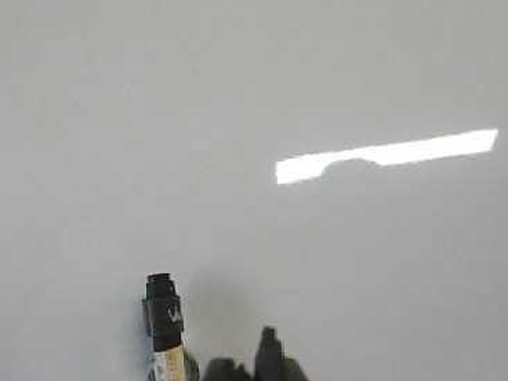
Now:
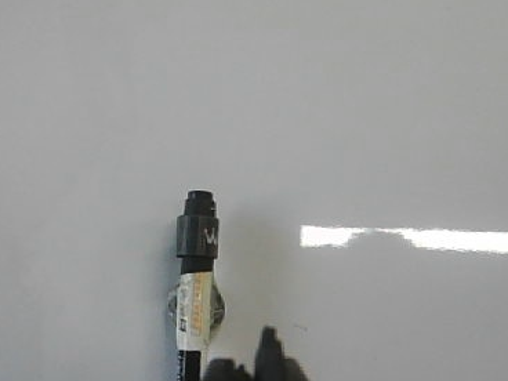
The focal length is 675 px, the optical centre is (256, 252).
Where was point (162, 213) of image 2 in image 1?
[128, 291]
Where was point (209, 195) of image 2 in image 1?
[166, 276]
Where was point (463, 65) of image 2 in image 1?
[380, 109]
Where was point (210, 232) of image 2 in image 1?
[173, 311]
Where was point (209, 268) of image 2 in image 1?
[178, 342]
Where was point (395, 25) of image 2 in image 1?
[313, 80]
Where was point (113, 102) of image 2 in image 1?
[64, 197]
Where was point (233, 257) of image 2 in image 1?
[200, 321]
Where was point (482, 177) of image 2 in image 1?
[412, 211]
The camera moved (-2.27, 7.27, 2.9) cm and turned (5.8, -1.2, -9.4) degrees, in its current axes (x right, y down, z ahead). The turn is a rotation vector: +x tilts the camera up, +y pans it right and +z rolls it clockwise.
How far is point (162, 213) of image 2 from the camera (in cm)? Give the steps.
In image 1: (128, 291)
Lens distortion: small
Corrected for the turn = (128, 291) rotated by (-5.8, 1.2, 9.4) degrees = (131, 339)
Parallax in y = 339 − 213 = 126 px
Pixels from centre = 339 − 252 = 87 px
Depth = (focal length × move down − pixels from centre × move ahead) / parallax = (675 × 7.27 − 87 × 2.9) / 126 = (4907.25 − 252.3) / 126 = 4654.95 / 126 = 36.9 cm
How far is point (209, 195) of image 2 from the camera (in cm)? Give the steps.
In image 1: (166, 276)
Lens distortion: small
Corrected for the turn = (166, 276) rotated by (-5.8, 1.2, 9.4) degrees = (171, 330)
Parallax in y = 330 − 195 = 135 px
Pixels from centre = 330 − 252 = 78 px
Depth = (focal length × move down − pixels from centre × move ahead) / parallax = (675 × 7.27 − 78 × 2.9) / 135 = (4907.25 − 226.2) / 135 = 4681.05 / 135 = 34.7 cm
